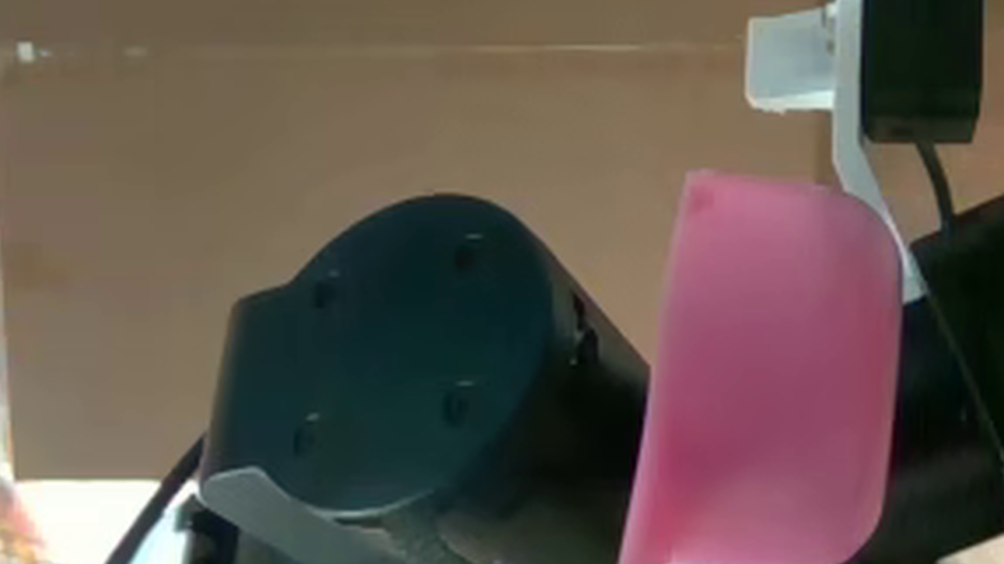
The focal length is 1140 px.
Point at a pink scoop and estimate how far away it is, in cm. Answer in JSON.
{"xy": [764, 471], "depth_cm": 10.8}
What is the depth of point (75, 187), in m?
1.015
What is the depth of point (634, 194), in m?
1.026
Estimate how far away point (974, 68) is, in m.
0.229
